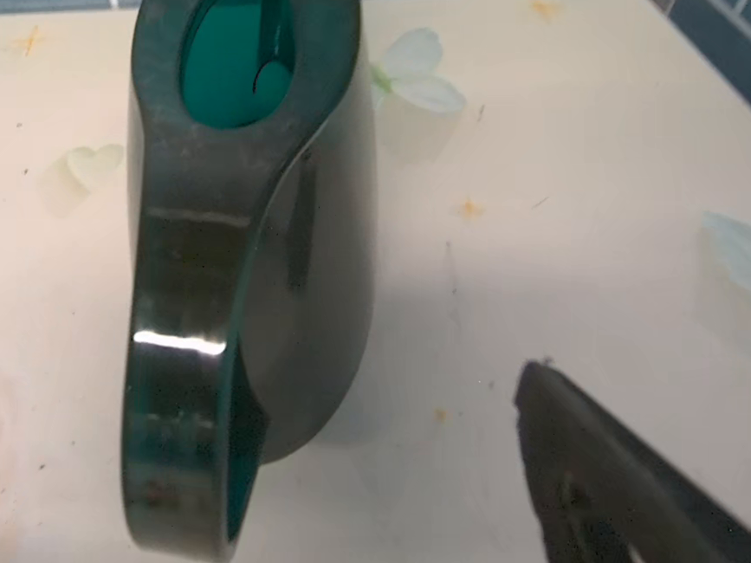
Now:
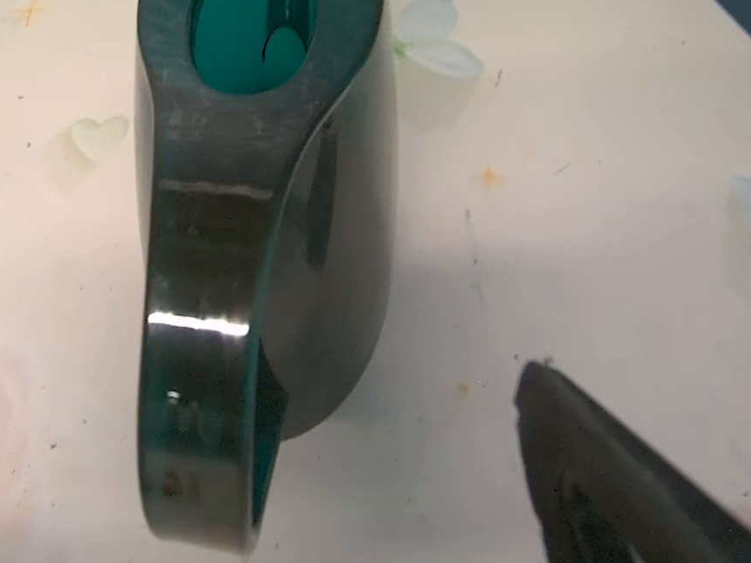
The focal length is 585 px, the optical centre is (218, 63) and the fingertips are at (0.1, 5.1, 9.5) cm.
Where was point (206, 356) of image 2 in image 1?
[186, 373]
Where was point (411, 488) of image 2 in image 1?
[392, 510]
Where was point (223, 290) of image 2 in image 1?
[202, 310]
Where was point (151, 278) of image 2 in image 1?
[136, 299]
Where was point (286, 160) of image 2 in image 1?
[263, 190]
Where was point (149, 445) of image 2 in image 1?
[132, 458]
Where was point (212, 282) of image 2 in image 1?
[192, 303]
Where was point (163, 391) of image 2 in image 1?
[145, 406]
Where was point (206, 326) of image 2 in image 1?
[186, 344]
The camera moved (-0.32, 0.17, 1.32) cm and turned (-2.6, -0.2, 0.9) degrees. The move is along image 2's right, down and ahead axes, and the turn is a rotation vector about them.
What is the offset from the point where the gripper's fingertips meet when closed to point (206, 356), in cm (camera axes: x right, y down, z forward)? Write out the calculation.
Match in image 1: (186, 373)
Lens distortion: small, but non-square pixels can throw off triangulation
Estimated depth ≈ 11.2 cm
Right of the camera ≈ -0.2 cm
Down from the camera ≈ 5.2 cm
Offset = (right, down, depth) − fingertips = (-0.2, 5.2, 11.2) − (0.1, 5.1, 9.5) = (-0.3, 0.1, 1.7) cm
Is that point where the fingertips would close? maybe
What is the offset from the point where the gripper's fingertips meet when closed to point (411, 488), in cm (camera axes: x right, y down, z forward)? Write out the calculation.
Match in image 1: (392, 510)
Lens distortion: small
Corrected for the turn = (392, 510) rotated by (2.6, 0.2, -0.9) degrees = (395, 467)
Disparity in y = 467 − 488 = -21 px
Pixels from centre = 467 − 63 = 404 px
Depth = (focal length × move down − pixels from centre × move ahead) / disparity = (585 × 0.17 − 404 × 1.32) / (-21) = (99.45 − 533.28) / (-21) = -433.83 / (-21) = 20.7 cm
Right of the camera ≈ 6.8 cm
Down from the camera ≈ 14.1 cm
Offset = (right, down, depth) − fingertips = (6.8, 14.1, 20.7) − (0.1, 5.1, 9.5) = (6.7, 9.0, 11.2) cm
Is that point where the fingertips would close? no
